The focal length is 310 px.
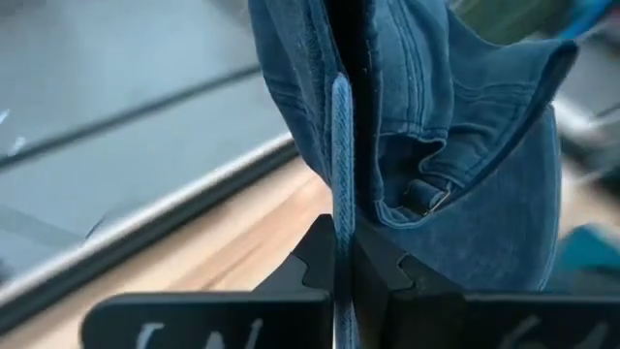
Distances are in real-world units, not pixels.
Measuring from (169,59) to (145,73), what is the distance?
6.34 inches

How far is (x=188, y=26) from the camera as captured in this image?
76.28 inches

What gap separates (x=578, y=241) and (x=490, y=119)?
29.9cm

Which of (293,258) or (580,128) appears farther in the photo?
(580,128)

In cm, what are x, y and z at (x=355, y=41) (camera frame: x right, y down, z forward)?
(1.3, -4.3, 9.9)

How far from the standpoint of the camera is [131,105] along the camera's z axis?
1.52 meters

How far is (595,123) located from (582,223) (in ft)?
0.79

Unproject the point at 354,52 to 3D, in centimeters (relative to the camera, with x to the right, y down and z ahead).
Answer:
(1.3, -4.0, 10.0)

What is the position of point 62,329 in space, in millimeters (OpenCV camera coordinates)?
(-201, 121, 249)

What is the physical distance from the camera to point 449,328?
0.04m

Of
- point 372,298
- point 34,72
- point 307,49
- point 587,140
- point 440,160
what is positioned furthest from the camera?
point 34,72

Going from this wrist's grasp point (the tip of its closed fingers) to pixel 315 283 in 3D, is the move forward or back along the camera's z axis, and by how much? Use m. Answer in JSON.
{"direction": "back", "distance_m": 0.047}

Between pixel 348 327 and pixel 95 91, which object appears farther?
pixel 95 91

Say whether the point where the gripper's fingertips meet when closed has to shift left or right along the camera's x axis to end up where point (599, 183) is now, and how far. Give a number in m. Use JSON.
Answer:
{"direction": "right", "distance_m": 0.437}

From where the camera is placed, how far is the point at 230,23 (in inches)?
80.73

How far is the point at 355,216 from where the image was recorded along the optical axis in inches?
3.79

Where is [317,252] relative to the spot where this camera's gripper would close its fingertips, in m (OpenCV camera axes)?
(-0.009, -0.001, -0.033)

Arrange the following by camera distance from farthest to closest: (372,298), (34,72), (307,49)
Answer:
(34,72) > (307,49) > (372,298)

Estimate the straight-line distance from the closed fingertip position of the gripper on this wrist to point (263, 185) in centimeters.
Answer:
26.0

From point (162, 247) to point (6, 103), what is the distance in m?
1.67

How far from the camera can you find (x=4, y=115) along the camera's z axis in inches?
52.80

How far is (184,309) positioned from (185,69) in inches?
76.02

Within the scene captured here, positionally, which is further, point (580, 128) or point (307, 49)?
point (580, 128)

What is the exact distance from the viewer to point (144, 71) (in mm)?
1657

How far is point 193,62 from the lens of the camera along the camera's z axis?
1.77 m

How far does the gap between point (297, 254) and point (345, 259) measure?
1.8 cm

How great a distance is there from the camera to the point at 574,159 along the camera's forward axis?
1.661ft
